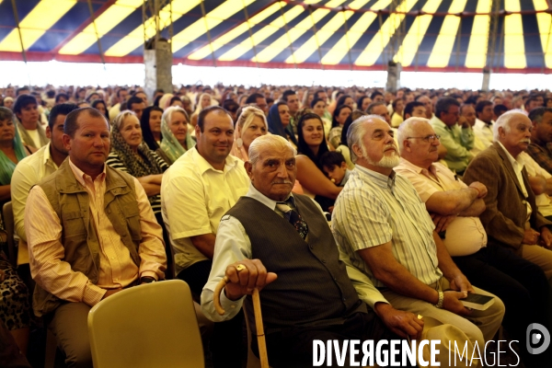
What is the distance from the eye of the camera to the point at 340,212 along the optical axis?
2186 mm

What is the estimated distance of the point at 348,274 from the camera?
2109 mm

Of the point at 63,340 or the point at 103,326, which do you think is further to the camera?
the point at 63,340

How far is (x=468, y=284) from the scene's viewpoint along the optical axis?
2.38 m

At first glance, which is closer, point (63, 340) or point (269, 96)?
point (63, 340)

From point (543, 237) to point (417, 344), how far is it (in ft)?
5.64

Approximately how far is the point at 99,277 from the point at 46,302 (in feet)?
0.73

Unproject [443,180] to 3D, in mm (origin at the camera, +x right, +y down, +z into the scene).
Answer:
(942, -18, 2826)

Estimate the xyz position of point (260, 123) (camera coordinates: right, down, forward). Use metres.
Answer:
(-0.11, -0.43, 3.57)

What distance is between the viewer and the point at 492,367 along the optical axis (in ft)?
8.25

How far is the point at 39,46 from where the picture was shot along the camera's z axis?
48.8 feet

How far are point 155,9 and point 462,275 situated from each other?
7906mm

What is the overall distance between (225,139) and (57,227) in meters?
0.94

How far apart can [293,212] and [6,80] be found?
605 inches

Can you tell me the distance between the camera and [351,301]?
75.5 inches

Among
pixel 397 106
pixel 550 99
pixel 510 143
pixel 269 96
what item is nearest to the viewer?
pixel 510 143

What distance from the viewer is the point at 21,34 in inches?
555

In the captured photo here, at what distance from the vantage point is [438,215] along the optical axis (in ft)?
8.63

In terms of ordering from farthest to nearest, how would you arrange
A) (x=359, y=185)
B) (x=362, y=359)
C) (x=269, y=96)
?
(x=269, y=96) → (x=359, y=185) → (x=362, y=359)

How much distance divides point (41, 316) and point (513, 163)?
2.73 meters

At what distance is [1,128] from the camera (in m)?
3.12

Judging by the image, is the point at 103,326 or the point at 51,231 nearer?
the point at 103,326

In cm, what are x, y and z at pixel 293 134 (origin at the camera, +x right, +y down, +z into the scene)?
(18, -51, 525)
